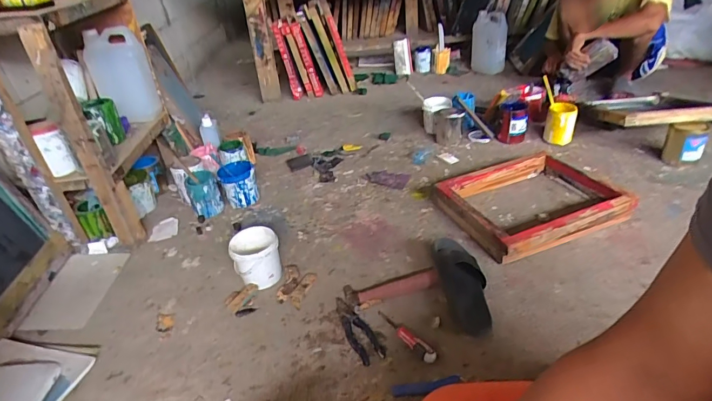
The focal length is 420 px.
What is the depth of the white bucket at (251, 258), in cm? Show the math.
Edge pixels: (259, 225), (259, 290)
True span across the line of sight ≈ 17.1 cm
Span in the image = 290 − 225 = 65 px
Distance = focal length × true span ÷ span in the image = 420 × 17.1 ÷ 65 = 110.5 cm
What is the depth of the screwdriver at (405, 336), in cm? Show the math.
Edge pixels: (379, 311), (434, 361)
True span across the line of sight ≈ 16.5 cm
Span in the image = √((434 − 379)² + (361 − 311)²) = 74 px
Distance = focal length × true span ÷ span in the image = 420 × 16.5 ÷ 74 = 93.6 cm
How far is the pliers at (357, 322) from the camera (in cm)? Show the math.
Edge pixels: (340, 297), (381, 358)
True span across the line of sight ≈ 16.6 cm
Span in the image = √((381 − 340)² + (358 − 297)²) = 73 px
Distance = focal length × true span ÷ span in the image = 420 × 16.6 ÷ 73 = 95.5 cm
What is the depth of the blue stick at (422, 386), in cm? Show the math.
Edge pixels: (391, 393), (461, 381)
True span across the line of sight ≈ 13.9 cm
Span in the image = √((461 − 391)² + (393 − 381)²) = 71 px
Distance = focal length × true span ÷ span in the image = 420 × 13.9 ÷ 71 = 82.2 cm
